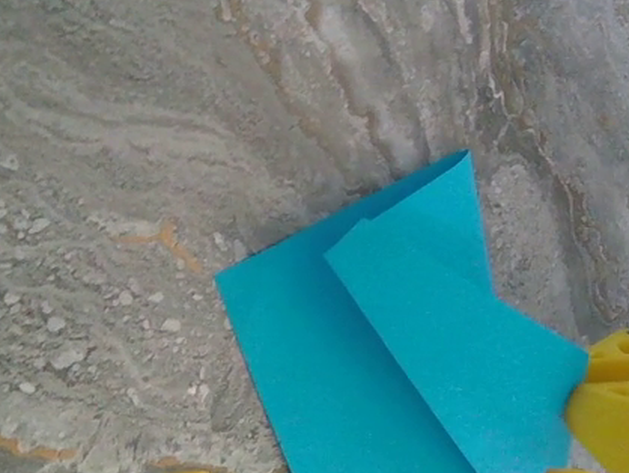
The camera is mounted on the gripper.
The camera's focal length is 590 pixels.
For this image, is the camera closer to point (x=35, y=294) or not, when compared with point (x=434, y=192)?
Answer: Yes
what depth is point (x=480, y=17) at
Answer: 196 mm
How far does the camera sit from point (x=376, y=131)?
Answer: 171 mm
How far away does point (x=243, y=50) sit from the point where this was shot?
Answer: 144 mm
